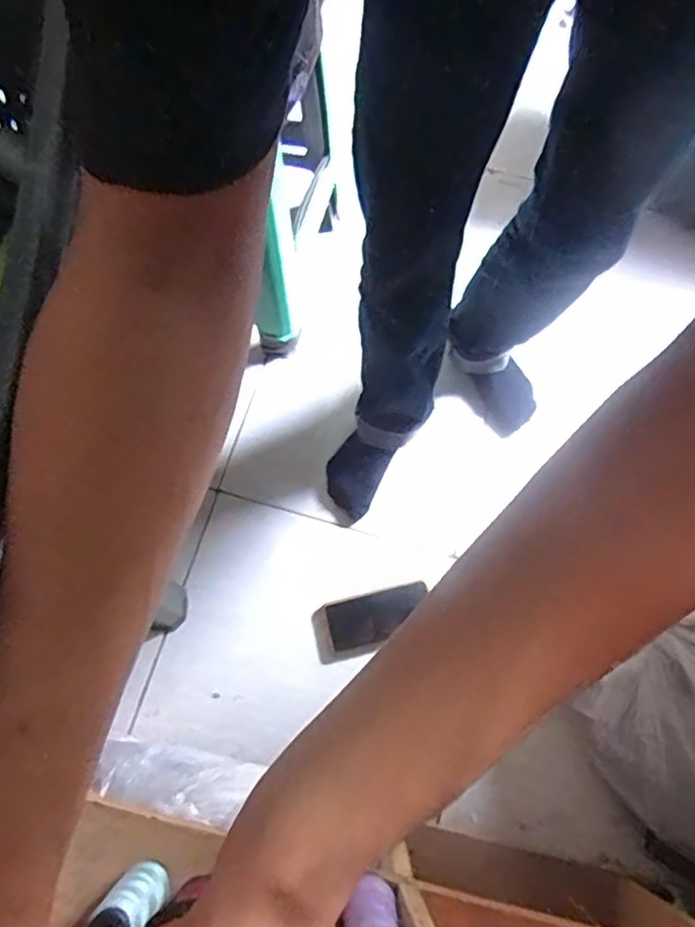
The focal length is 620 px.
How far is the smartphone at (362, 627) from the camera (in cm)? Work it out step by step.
Edges: (312, 622), (428, 591)
Actual span across the view ≈ 18.9 cm
Span in the image = √((428 - 312)² + (622 - 591)²) = 120 px
Depth = focal length × actual span / span in the image = 620 × 18.9 / 120 = 97.7 cm
